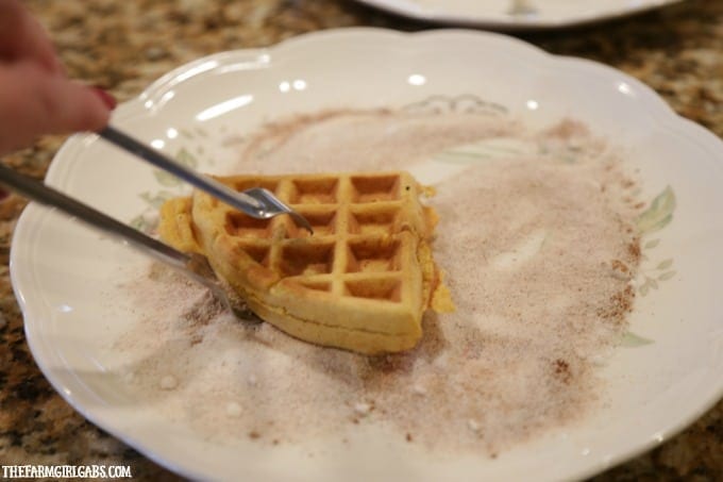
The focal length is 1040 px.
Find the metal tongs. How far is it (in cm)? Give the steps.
Pixel: (217, 189)
Opposite edges: (98, 132), (313, 230)
Span in the image = √((313 − 98)² + (230 − 132)²) = 236 px
True span ≈ 7.8 cm
Distance = focal length × true span / span in the image = 1040 × 7.8 / 236 = 34.4 cm
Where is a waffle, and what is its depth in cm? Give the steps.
Pixel: (328, 264)
Opposite edges: (162, 217), (444, 287)
Span in the image = √((444 − 162)² + (287 − 217)²) = 291 px
True span ≈ 10.3 cm
Distance = focal length × true span / span in the image = 1040 × 10.3 / 291 = 36.8 cm
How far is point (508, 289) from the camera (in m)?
0.372
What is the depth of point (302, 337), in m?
0.355
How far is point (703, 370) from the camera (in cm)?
33.0
